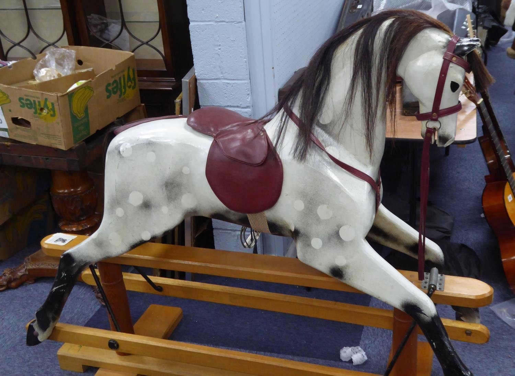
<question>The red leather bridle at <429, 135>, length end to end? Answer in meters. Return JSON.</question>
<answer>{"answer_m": 0.701}</answer>
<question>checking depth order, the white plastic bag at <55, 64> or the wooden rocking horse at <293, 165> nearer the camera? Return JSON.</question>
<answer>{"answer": "wooden rocking horse"}</answer>
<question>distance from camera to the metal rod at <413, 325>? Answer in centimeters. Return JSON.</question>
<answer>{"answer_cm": 233.7}</answer>
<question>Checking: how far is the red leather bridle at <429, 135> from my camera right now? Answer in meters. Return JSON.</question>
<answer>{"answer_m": 2.106}</answer>
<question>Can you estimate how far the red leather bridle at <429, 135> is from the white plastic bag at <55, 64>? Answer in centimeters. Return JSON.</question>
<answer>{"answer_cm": 188.4}</answer>
